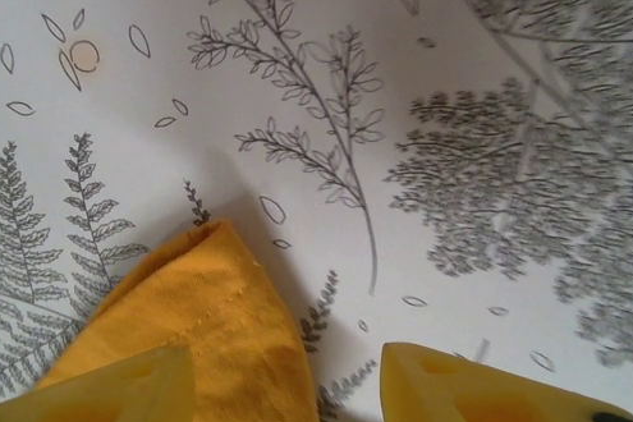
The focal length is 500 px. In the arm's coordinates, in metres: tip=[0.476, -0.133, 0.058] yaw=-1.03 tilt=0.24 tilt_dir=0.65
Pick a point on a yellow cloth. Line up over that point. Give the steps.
Yellow cloth: at (201, 294)
Going straight down, the gripper lands at: (290, 284)
Gap right in the picture ≈ -0.021 m
Gap up in the picture ≈ 0.001 m
Picture right, in the arm's axes = (cos(yaw), sin(yaw)) = (cos(-1.03), sin(-1.03)) = (0.515, -0.857)
Picture up, in the arm's axes = (-sin(yaw), cos(yaw)) = (0.857, 0.515)
Move = gap right × picture right + gap up × picture up = -0.021 × (0.515, -0.857) + 0.001 × (0.857, 0.515) = (-0.010, 0.019) m
Goal = tip + move = (0.476, -0.133) + (-0.010, 0.019) = (0.466, -0.114) m
Length of the move = √((-0.010)² + 0.019²) = 0.021 m
Lined up already (within 0.02 m)? 0.021 ≥ 0.02, so no
